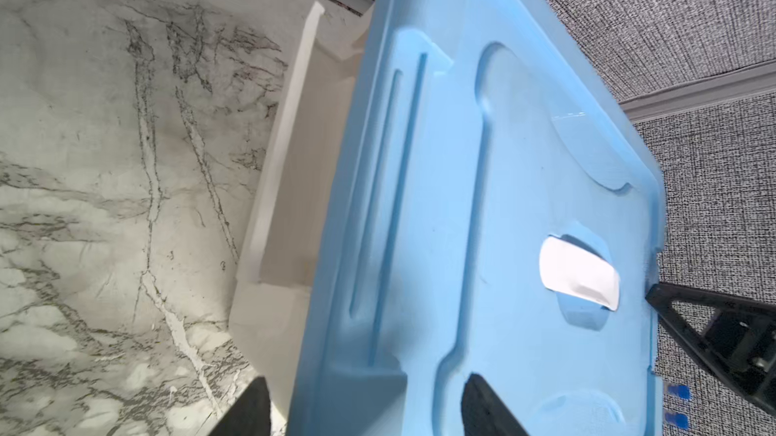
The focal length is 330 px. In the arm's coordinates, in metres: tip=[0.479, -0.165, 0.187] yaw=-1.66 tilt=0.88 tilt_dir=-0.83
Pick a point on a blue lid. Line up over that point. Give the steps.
Blue lid: pixel (495, 153)
Spot straight below the gripper: (362, 397)
Offset right in the image: about 0.064 m
Offset up in the image: about 0.077 m
Image right, in the arm's axes = (cos(yaw), sin(yaw)) = (cos(-1.66), sin(-1.66)) = (-0.089, -0.996)
Image up, in the arm's axes = (-sin(yaw), cos(yaw)) = (0.996, -0.089)
Move = offset right * image right + offset up * image up = 0.064 * (-0.089, -0.996) + 0.077 * (0.996, -0.089) = (0.071, -0.071) m
Goal = tip + move = (0.479, -0.165) + (0.071, -0.071) = (0.550, -0.236) m
Distance to move = sqrt(0.071^2 + (-0.071)^2) = 0.100 m
Lined up already (within 0.02 m)? 0.100 >= 0.02, so no
